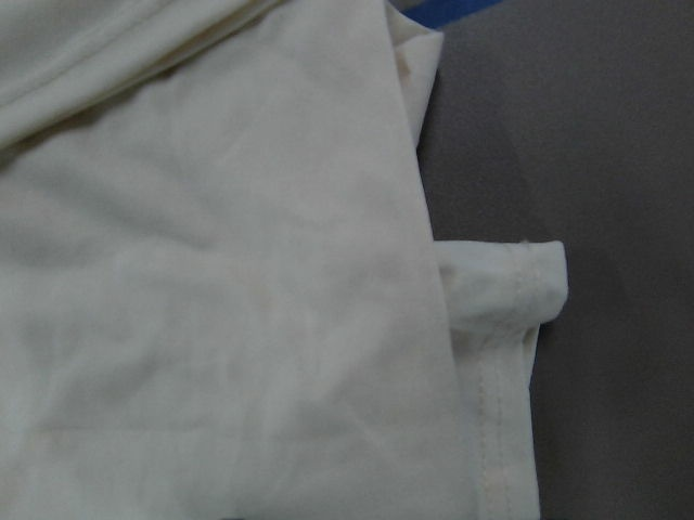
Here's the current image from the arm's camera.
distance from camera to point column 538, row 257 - 14.9 centimeters
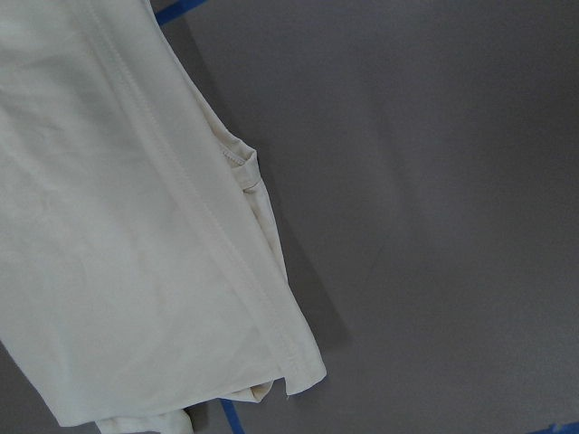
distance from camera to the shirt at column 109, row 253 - 34.0 centimeters
